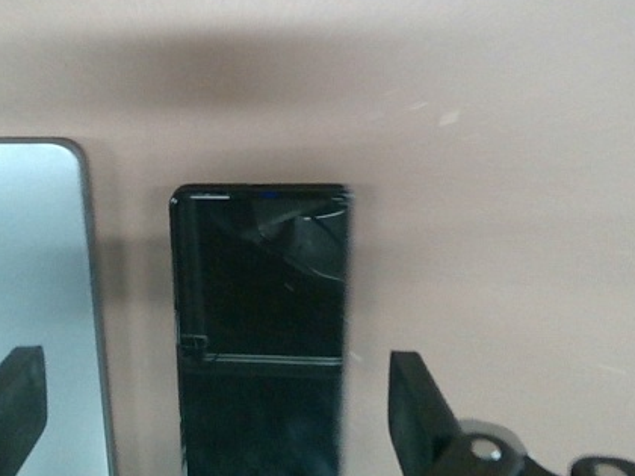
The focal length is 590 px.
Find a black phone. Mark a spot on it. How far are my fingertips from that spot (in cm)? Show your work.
Where the fingertips would meet: pixel (223, 364), depth ~ 16.4 cm
Black phone: pixel (263, 333), depth ~ 24.0 cm
Ahead = object depth - fingertip depth = 24.0 - 16.4 = 7.6 cm
Right of the fingertips ~ 1.1 cm
Down from the fingertips ~ 1.5 cm
Distance = sqrt(ahead**2 + right**2 + down**2) = sqrt(7.6**2 + 1.1**2 + 1.5**2) = 7.8 cm
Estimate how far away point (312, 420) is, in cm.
25.2
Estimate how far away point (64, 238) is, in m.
0.231
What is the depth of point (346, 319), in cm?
24.8
